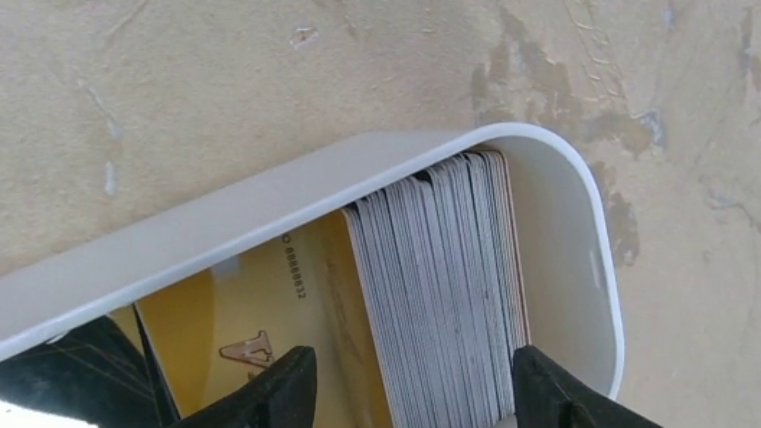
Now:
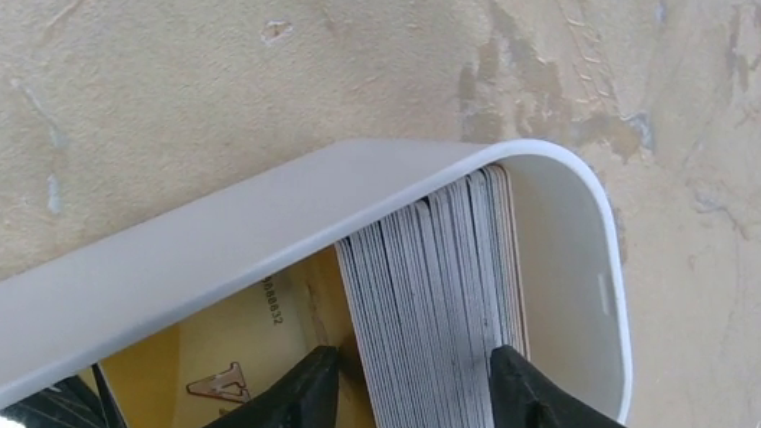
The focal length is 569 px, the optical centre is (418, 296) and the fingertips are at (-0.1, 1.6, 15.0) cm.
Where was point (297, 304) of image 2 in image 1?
[318, 281]
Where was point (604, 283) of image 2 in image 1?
[595, 258]
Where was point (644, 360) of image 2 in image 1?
[659, 354]
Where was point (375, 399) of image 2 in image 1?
[383, 363]
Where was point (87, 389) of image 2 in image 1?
[134, 350]
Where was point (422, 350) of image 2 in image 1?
[427, 318]
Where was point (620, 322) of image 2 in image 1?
[610, 293]
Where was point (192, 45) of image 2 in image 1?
[229, 49]
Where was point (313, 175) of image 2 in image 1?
[331, 160]
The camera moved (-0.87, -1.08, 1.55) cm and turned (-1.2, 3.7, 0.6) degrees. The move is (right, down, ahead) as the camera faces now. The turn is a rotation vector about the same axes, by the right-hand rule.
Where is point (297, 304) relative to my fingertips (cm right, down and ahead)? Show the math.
Match in image 1: (318, 281)
Lens distortion: small
Corrected for the turn = (318, 281) rotated by (1.2, -3.7, -0.6) degrees = (279, 270)
Parallax in y = 270 - 304 = -34 px
Pixels from centre = 270 - 296 = -26 px
Depth = (focal length * move down - pixels from centre * move ahead) / parallax = (569 * (-1.08) - (-26) * 1.55) / (-34) = (-614.52 - (-40.3)) / (-34) = -574.22 / (-34) = 16.9 cm
Right of the camera = (x - centre x) * depth / focal length = (297 - 418) * 16.9 / 569 = -3.6 cm
Down from the camera = (y - centre y) * depth / focal length = (304 - 296) * 16.9 / 569 = 0.2 cm
From the fingertips = (right, down, depth) - fingertips = (-3.6, 0.2, 16.9) - (-0.1, 1.6, 15.0) = (-3.5, -1.4, 1.9) cm
Between the fingers? no
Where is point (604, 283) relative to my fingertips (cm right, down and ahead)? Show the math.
Match in image 1: (595, 258)
Lens distortion: small
Corrected for the turn = (595, 258) rotated by (1.2, -3.7, -0.6) degrees = (555, 245)
Parallax in x = 555 - 604 = -49 px
Pixels from centre = 555 - 418 = 137 px
Depth = (focal length * move right - pixels from centre * move ahead) / parallax = (569 * (-0.87) - 137 * 1.55) / (-49) = (-495.03 - 212.35) / (-49) = -707.38 / (-49) = 14.4 cm
Right of the camera = (x - centre x) * depth / focal length = (604 - 418) * 14.4 / 569 = 4.7 cm
Down from the camera = (y - centre y) * depth / focal length = (283 - 296) * 14.4 / 569 = -0.3 cm
From the fingertips = (right, down, depth) - fingertips = (4.7, -0.3, 14.4) - (-0.1, 1.6, 15.0) = (4.8, -1.9, -0.6) cm
Between the fingers? maybe
